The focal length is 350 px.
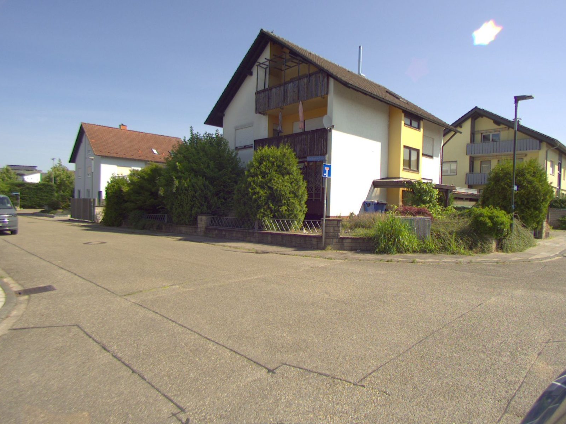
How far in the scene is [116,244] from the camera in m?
12.6

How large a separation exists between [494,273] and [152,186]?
20.1 meters

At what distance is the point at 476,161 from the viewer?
35335 mm

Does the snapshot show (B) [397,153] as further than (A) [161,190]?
Yes

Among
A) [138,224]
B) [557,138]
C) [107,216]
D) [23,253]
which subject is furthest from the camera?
[557,138]

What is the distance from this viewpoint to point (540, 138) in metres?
30.1

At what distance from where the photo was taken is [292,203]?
1468 cm

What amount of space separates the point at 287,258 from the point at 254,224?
5.09 m

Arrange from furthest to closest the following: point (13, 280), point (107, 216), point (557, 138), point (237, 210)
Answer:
point (557, 138) > point (107, 216) > point (237, 210) > point (13, 280)

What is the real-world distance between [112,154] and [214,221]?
2959cm

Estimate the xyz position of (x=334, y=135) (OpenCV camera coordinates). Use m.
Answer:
(2.47, -3.53, 16.78)

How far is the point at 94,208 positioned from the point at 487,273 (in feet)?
93.6

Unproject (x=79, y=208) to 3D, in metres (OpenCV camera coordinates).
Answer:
(-18.45, -0.26, 31.64)

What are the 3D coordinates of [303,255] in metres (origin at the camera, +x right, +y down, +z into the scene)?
(0.63, 1.28, 10.74)

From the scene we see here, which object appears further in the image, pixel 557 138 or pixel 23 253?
pixel 557 138

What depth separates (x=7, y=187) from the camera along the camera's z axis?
170 feet

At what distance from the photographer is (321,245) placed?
1196 cm

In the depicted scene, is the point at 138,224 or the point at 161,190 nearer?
the point at 161,190

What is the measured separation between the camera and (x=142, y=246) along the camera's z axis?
12.2 metres

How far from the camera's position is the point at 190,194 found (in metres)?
17.7

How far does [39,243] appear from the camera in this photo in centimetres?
1290

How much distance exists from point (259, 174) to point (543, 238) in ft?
43.6

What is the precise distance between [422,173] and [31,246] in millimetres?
19743
